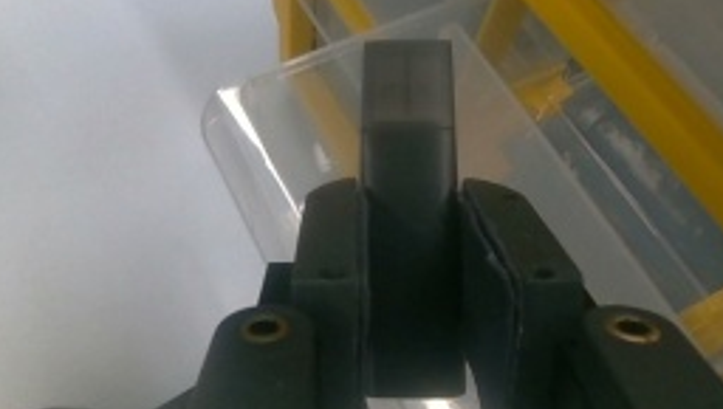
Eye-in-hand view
What's the camera's distance to the small dark grey rectangular block located at (408, 207)?
(A) 18.3 centimeters
(B) 9.2 centimeters
Answer: B
distance from camera to pixel (72, 71)?
(A) 18.9 centimeters
(B) 81.3 centimeters
(C) 39.2 centimeters
Answer: C
am i right that pixel (148, 227) is further from camera than the open drawer located at (252, 156)
(A) Yes
(B) No
Answer: A
